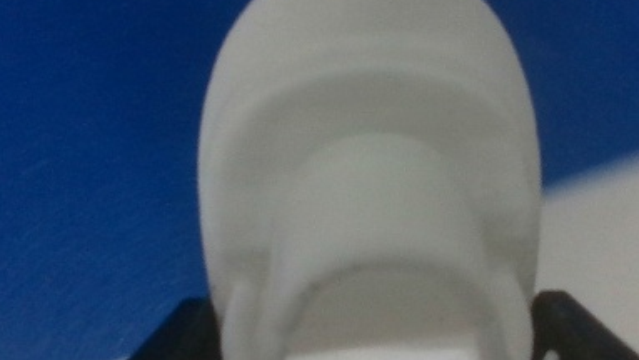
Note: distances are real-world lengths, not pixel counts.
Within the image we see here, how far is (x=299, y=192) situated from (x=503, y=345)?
4.2 cm

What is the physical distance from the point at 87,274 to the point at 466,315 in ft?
0.261

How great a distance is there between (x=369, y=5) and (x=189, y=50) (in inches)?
1.35

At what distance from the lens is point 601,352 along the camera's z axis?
0.094 metres

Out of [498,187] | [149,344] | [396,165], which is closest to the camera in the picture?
[149,344]

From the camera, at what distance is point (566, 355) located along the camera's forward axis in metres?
0.097

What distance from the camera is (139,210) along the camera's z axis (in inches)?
5.96

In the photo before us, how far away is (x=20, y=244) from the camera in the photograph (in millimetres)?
151

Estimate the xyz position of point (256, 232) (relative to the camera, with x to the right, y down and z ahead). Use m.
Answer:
(-0.011, 0.009, 0.132)

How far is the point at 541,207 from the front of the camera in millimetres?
165

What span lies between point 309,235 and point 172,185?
0.039 metres

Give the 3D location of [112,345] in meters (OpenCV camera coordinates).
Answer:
(-0.043, 0.035, 0.162)

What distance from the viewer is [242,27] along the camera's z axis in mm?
140

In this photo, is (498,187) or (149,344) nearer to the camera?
(149,344)

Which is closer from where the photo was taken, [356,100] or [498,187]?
[356,100]

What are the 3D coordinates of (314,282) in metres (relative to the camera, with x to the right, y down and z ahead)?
(-0.001, 0.016, 0.119)

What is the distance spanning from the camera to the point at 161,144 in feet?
0.481

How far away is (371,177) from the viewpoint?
126mm

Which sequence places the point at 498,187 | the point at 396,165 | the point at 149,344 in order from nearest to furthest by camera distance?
the point at 149,344, the point at 396,165, the point at 498,187

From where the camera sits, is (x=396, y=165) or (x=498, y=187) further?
(x=498, y=187)

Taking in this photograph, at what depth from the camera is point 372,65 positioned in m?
0.131

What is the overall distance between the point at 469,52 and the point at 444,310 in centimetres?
5.5

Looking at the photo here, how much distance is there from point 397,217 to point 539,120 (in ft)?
0.173
